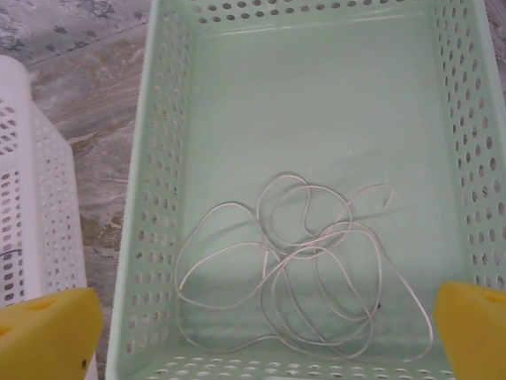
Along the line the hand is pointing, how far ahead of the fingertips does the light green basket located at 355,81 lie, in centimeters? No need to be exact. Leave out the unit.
26
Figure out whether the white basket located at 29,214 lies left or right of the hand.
left
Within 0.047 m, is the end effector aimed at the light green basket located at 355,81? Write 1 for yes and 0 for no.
0
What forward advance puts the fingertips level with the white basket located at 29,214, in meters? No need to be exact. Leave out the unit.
0.12
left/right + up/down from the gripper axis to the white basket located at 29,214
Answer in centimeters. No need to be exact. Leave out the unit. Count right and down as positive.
(-16, 5)
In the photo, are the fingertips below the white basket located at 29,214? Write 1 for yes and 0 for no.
1
